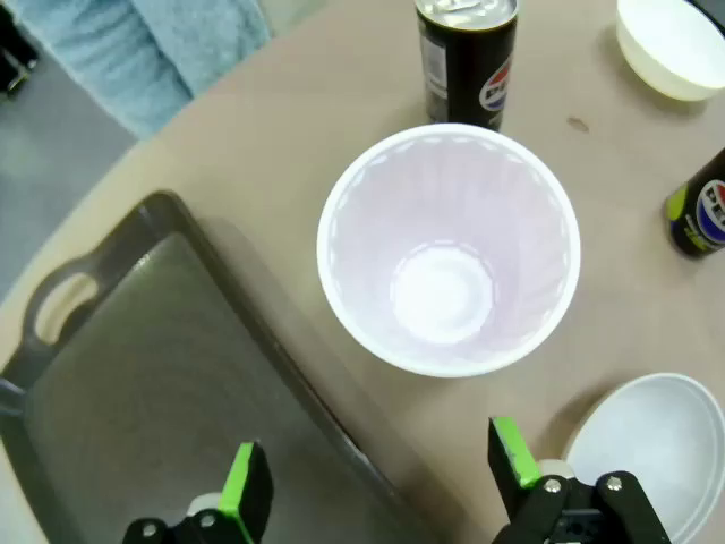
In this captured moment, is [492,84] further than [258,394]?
No

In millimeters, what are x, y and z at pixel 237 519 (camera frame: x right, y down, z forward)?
(-31, 59, 85)

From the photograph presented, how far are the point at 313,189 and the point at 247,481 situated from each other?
0.680 feet

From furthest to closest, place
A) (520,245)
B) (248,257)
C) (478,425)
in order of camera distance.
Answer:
(248,257) → (478,425) → (520,245)

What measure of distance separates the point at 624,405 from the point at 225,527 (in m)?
0.225

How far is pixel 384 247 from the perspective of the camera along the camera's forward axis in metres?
0.213

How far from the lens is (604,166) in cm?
24.5

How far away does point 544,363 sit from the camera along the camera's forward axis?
8.87 inches

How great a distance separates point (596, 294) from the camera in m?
0.229

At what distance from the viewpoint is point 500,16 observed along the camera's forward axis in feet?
0.512

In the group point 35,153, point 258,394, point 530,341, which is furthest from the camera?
point 35,153

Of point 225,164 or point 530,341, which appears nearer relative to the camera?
point 530,341

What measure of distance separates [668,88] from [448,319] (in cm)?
24.4

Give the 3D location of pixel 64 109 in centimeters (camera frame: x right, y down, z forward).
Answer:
(-117.9, -66.8, 122.0)

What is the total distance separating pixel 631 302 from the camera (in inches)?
8.80

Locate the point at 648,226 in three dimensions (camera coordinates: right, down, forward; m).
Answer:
(0.195, -0.036, 0.231)

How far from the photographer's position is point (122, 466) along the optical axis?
247 millimetres

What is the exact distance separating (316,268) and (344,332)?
4.5cm

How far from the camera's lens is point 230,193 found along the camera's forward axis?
283mm

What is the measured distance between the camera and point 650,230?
0.756 ft

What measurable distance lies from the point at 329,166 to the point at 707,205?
0.246 metres

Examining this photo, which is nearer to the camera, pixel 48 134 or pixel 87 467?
pixel 87 467

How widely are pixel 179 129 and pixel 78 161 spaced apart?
1.186m
